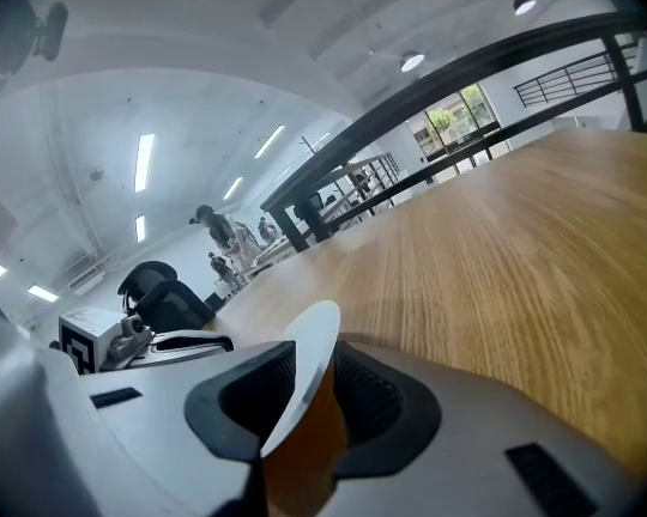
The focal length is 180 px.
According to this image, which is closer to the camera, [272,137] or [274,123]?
[272,137]

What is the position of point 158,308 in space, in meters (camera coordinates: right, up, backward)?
(-0.624, -0.194, -0.524)

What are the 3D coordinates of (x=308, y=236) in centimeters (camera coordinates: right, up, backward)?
(-7.8, 11.6, -93.7)

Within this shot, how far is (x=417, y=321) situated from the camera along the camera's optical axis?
0.485ft

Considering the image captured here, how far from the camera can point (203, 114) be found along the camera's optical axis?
106.83 inches

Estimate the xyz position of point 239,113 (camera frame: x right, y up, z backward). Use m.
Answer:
(-2.050, 3.622, -3.462)

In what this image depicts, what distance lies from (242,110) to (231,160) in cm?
202.9

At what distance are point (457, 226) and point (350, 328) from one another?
7.88 inches

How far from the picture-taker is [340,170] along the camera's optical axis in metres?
1.615

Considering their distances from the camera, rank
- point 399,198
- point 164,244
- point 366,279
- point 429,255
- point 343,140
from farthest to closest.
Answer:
point 164,244 → point 399,198 → point 343,140 → point 366,279 → point 429,255

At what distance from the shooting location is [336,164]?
0.578 m

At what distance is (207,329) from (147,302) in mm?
264

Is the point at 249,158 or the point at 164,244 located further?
the point at 249,158

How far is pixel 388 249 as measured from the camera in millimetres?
293

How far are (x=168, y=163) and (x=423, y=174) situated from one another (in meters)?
5.124

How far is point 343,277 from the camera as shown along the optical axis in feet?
1.022

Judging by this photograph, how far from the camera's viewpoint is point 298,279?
0.447 metres

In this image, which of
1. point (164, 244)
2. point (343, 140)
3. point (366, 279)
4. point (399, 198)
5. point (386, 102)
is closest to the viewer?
point (366, 279)

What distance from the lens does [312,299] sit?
307 millimetres

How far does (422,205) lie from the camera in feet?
1.179

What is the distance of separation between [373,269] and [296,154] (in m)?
6.556

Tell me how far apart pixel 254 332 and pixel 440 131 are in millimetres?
8943
